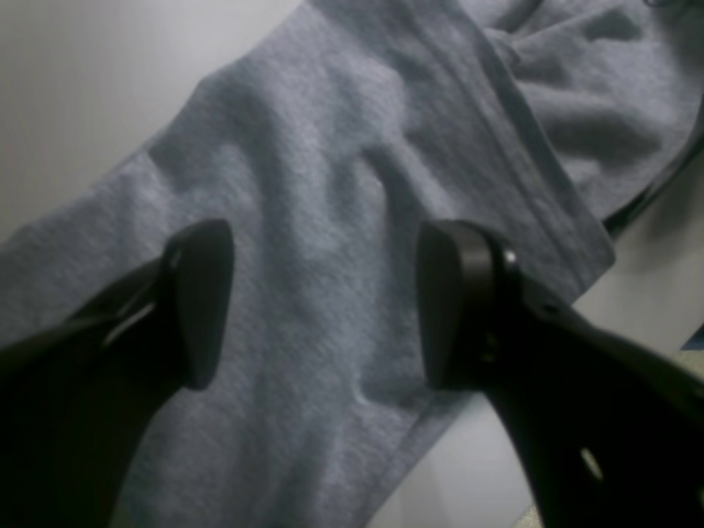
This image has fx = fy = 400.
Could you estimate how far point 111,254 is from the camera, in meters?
~0.170 m.
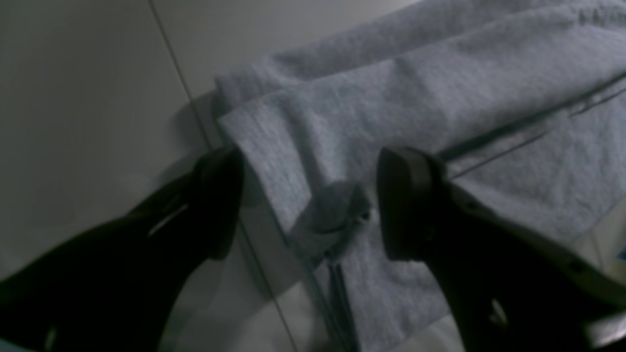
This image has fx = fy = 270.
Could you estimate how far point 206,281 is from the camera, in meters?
~0.148 m.
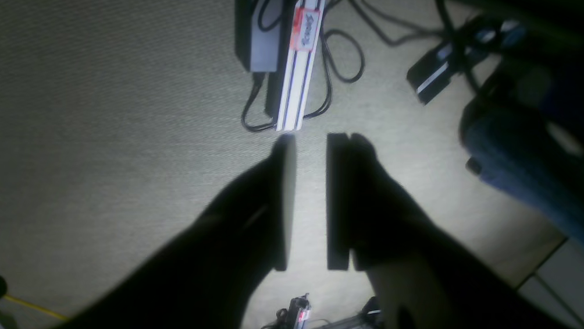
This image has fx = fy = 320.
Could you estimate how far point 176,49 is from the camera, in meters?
~0.620 m.
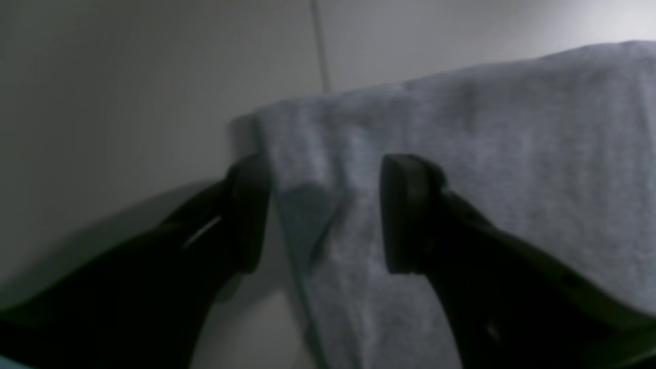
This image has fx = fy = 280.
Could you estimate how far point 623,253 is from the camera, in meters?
~0.165 m.
